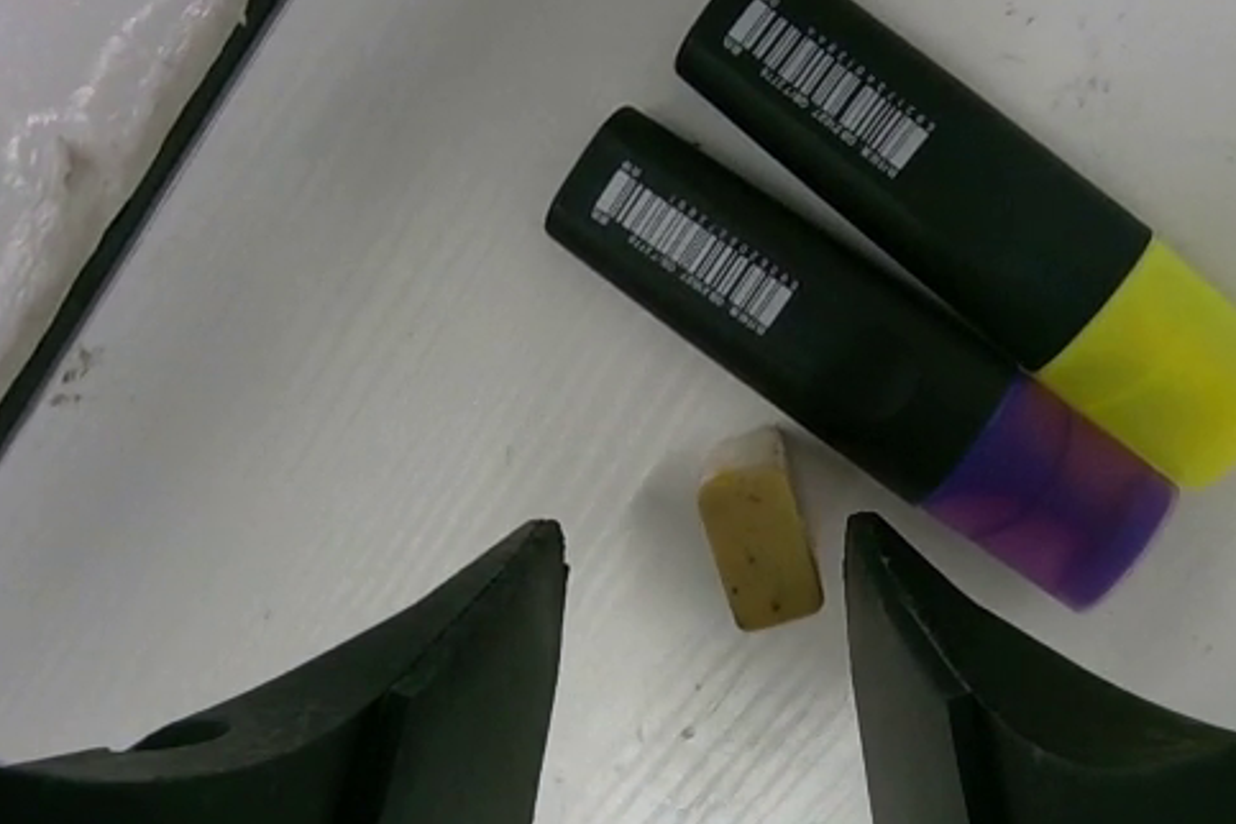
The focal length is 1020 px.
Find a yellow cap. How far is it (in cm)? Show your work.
Position in the image: (1170, 367)
Opposite edges: (1121, 441), (1233, 308)
Apparent size = √((1233 − 1121)² + (441 − 308)²) = 174 px
Actual size ≈ 2.6 cm
Depth = focal length × actual size / apparent size = 1020 × 2.6 / 174 = 15.2 cm
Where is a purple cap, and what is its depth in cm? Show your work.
Position in the image: (1045, 492)
Opposite edges: (976, 442), (1135, 558)
Apparent size = √((1135 − 976)² + (558 − 442)²) = 197 px
Actual size ≈ 3.1 cm
Depth = focal length × actual size / apparent size = 1020 × 3.1 / 197 = 16.1 cm
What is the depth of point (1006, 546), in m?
0.16
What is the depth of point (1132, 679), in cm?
17.5
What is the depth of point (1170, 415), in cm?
15.1
